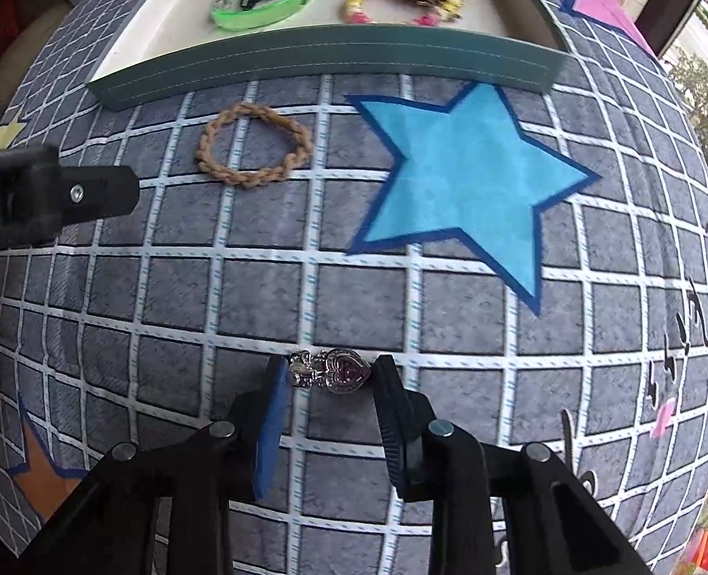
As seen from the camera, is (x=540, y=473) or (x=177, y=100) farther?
(x=177, y=100)

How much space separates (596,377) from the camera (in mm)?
124

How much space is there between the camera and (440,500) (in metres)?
0.056

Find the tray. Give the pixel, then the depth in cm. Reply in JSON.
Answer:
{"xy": [327, 67], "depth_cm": 15.2}

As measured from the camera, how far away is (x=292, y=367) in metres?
0.126

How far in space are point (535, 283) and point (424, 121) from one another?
3.72 inches

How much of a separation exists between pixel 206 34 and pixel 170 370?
228mm

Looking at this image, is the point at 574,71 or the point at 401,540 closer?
the point at 401,540

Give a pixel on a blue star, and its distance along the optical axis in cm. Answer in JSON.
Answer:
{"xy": [462, 180], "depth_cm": 14.3}

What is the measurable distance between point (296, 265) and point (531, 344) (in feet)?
0.357

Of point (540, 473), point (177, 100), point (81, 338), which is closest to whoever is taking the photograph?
point (540, 473)

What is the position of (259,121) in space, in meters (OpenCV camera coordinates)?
(-0.049, -0.088, 0.155)

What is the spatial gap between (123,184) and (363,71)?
0.136 metres

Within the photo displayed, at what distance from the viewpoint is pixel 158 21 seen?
0.589 feet

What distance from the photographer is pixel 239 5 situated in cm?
16.8

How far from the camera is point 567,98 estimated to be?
0.148m

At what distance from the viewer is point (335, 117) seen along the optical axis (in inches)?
6.00

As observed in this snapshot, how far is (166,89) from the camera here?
157 millimetres

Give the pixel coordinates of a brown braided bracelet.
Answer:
(254, 145)

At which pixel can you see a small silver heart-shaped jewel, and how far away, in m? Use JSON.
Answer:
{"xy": [338, 374], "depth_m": 0.125}

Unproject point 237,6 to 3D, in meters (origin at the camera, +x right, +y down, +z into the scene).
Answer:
(-0.081, -0.209, 0.168)
